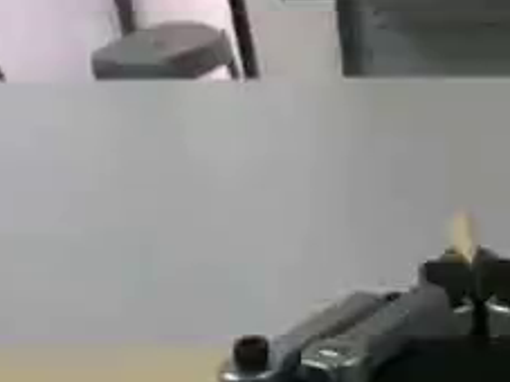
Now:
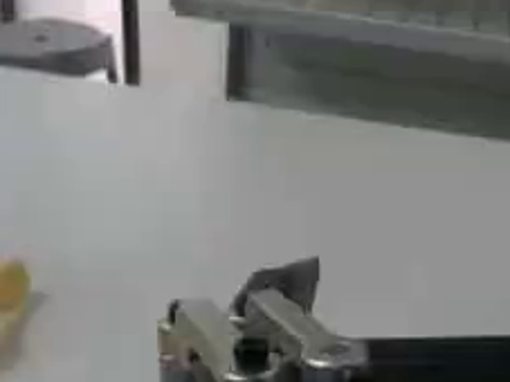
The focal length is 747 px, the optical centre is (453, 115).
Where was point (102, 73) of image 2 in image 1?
[222, 69]
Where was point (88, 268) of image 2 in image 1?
[234, 290]
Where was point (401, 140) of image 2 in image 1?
out of view
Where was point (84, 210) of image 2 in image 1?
[220, 223]
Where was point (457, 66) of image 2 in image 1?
out of view
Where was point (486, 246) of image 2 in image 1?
out of view
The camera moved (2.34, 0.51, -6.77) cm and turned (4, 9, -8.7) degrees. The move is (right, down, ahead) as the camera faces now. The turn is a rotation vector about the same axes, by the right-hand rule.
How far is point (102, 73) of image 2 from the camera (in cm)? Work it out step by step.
Same point in image 1: (222, 69)
Lens distortion: small
Without the rotation = (222, 69) rotated by (-4, -9, 8.7) degrees = (94, 74)
Shift in x = 94 - 102 = -8 px, too small to triangulate
Depth by eye ≈ 169.3 cm
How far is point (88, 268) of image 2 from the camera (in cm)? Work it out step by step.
Same point in image 1: (234, 290)
Lens distortion: small
Without the rotation = (234, 290) rotated by (-4, -9, 8.7) degrees = (63, 312)
Shift in y = 312 - 268 = 44 px
Pixels from centre = 312 - 115 = 197 px
Depth = (focal length × move down - pixels from centre × move ahead) / shift = (747 × 0.51 - 197 × (-6.77)) / 44 = (380.97 - (-1333.69)) / 44 = 1714.66 / 44 = 39.0 cm
